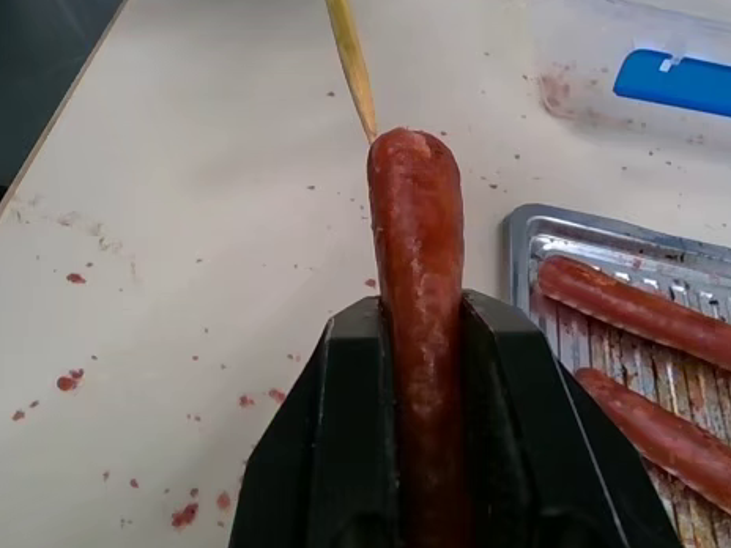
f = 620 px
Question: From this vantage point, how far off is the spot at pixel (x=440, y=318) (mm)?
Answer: 86

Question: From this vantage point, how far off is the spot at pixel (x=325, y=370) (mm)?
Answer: 73

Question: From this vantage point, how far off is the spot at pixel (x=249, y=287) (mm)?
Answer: 214

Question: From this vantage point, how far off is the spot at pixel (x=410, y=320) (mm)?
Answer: 86

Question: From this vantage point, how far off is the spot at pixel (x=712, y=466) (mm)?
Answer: 179

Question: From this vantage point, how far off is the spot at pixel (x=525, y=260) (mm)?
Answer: 228

